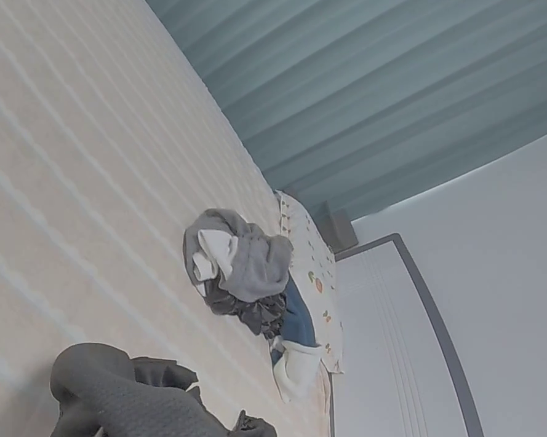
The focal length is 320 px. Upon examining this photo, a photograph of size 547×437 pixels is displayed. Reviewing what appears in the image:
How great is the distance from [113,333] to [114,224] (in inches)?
6.07

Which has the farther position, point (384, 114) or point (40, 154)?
point (384, 114)

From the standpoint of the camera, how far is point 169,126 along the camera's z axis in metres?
0.722

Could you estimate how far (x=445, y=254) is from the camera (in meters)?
1.402

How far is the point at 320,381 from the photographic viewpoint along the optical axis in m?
1.025

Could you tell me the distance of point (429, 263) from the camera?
1401 millimetres

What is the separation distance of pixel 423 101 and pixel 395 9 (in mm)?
465

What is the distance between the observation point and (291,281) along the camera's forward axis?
78.1 cm

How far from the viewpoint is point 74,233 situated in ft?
1.045

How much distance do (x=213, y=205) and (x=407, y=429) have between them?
0.843m

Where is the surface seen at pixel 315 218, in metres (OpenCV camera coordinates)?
(0.247, -0.001, 1.962)

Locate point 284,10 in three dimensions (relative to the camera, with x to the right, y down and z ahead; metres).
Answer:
(0.114, -0.976, 1.423)

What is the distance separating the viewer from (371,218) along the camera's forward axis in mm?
1894

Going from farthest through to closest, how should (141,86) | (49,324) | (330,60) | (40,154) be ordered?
(330,60) → (141,86) → (40,154) → (49,324)

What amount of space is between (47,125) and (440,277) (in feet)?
4.661

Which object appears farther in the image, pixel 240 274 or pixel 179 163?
pixel 179 163

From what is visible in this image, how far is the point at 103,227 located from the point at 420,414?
39.50 inches

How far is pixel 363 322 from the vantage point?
126.0 cm

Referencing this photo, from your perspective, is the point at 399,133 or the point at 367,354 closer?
the point at 367,354

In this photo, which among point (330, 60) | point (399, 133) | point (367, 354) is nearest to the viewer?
point (367, 354)

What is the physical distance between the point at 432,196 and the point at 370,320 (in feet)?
2.910

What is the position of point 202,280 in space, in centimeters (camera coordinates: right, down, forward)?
(-11.5, 10.4, 52.3)

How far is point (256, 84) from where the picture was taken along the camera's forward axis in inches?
62.56
